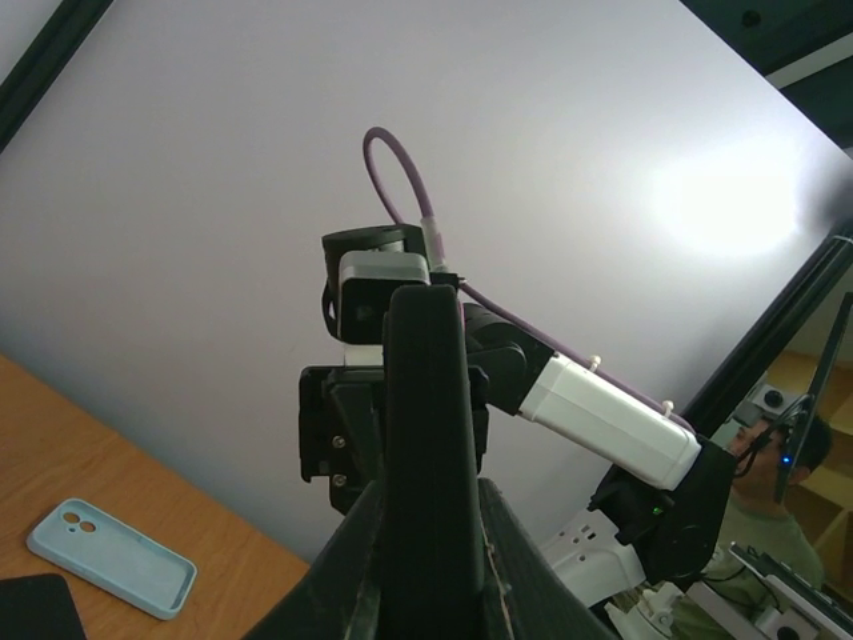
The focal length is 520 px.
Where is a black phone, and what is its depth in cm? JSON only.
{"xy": [36, 603], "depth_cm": 41.1}
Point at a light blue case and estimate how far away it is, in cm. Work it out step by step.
Position in the image: (81, 539)
Edge pixels: (44, 518), (187, 595)
Size in the image = sqrt((187 - 44)^2 + (595 - 518)^2) = 162 px
Real size ≈ 15.3 cm
Distance from the camera = focal length * real size / size in the image = 520 * 15.3 / 162 = 49.1 cm
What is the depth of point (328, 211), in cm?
71.8
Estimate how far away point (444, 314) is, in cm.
8.8
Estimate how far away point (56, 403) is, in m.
0.651
